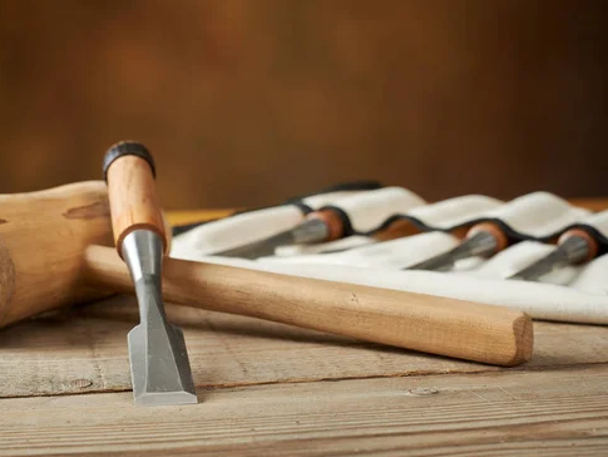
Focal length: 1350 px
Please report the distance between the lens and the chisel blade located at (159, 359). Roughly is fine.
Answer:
Around 26 in.
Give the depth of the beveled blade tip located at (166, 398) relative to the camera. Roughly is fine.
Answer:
Around 25 in.
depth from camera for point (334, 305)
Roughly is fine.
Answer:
Around 28 in.
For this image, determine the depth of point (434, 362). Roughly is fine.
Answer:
Around 28 in.
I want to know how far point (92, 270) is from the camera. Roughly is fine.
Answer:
Around 31 in.
